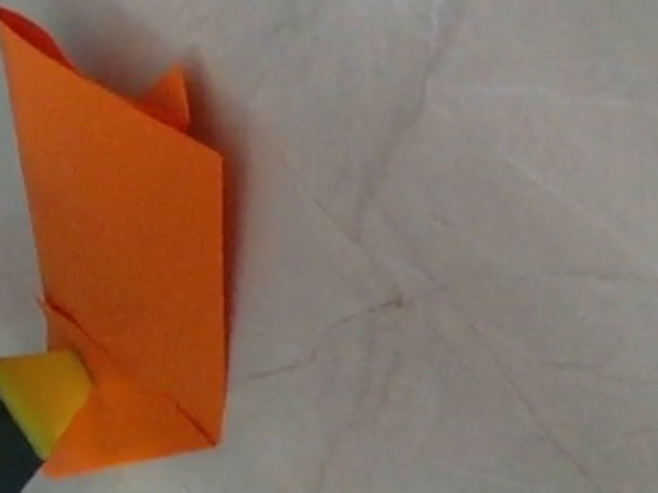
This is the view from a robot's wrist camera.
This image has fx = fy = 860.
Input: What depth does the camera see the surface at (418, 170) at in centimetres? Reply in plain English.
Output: The surface at (418, 170) sits about 16.2 cm away.
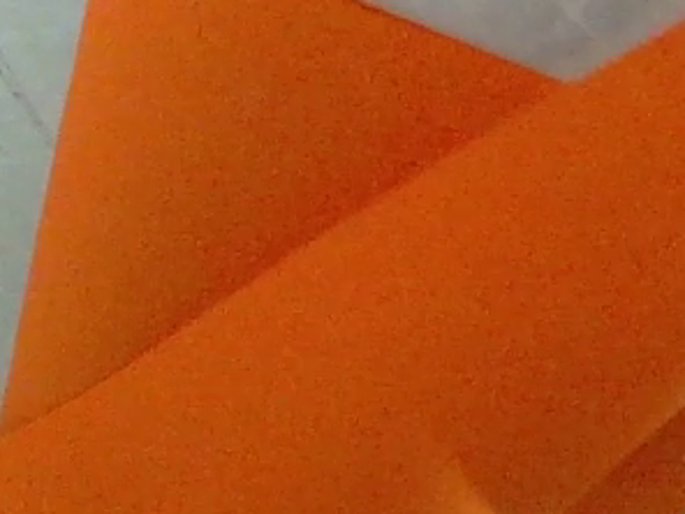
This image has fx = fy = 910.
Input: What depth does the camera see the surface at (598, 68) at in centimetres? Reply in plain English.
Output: The surface at (598, 68) sits about 7.2 cm away.
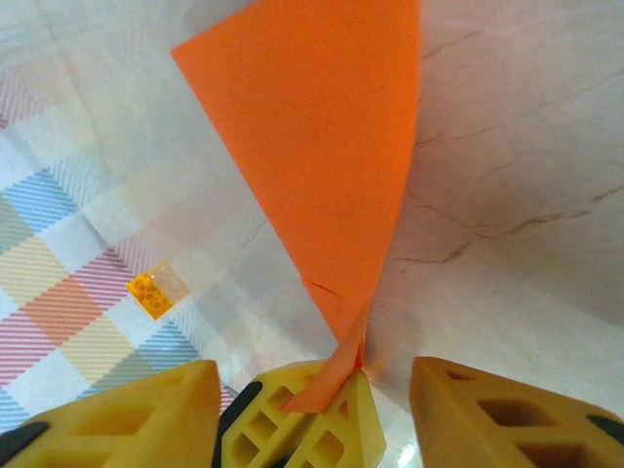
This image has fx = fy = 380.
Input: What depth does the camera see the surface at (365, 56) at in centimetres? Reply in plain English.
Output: The surface at (365, 56) sits about 8.1 cm away.
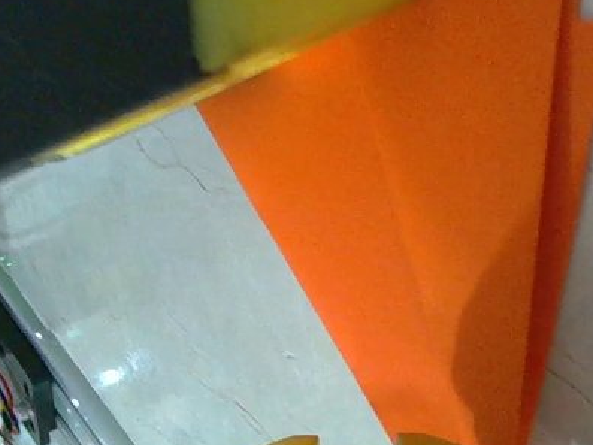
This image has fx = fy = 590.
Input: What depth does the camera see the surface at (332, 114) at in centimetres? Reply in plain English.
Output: The surface at (332, 114) sits about 11.0 cm away.
